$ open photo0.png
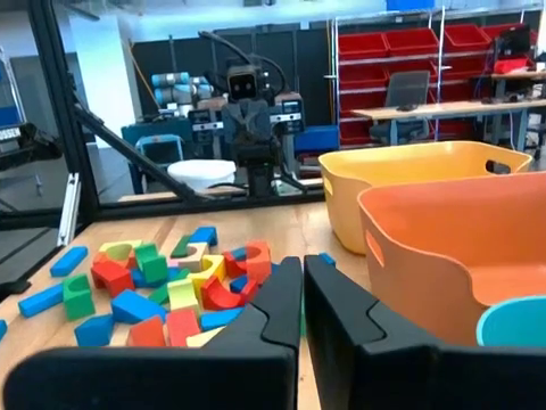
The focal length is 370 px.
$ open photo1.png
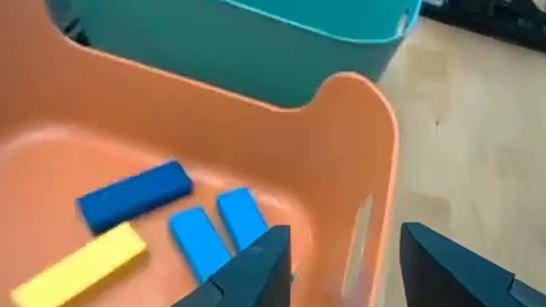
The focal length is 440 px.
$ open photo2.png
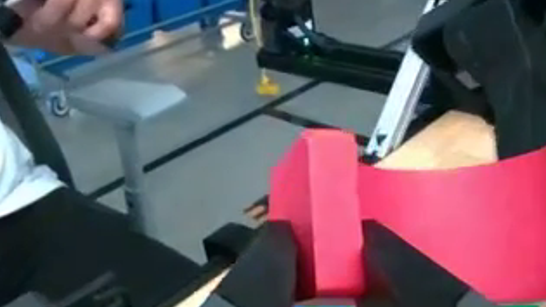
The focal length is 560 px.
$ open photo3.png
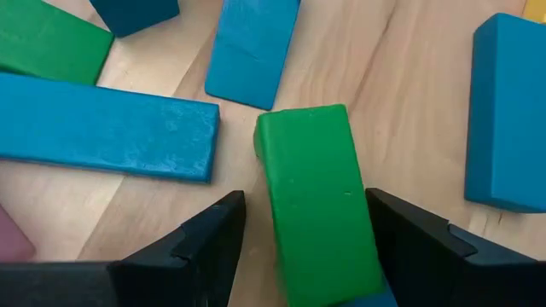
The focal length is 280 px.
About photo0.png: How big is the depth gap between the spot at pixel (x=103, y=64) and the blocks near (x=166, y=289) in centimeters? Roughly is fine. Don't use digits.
three hundred ninety-six centimetres

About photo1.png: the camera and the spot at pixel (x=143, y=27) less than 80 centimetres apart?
yes

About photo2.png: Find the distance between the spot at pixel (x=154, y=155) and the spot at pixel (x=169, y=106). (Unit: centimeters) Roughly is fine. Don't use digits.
one hundred sixty-four centimetres

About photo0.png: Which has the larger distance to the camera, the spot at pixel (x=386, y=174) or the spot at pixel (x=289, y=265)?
the spot at pixel (x=386, y=174)

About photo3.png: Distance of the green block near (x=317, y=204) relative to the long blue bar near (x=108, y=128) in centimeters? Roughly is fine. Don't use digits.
seven centimetres

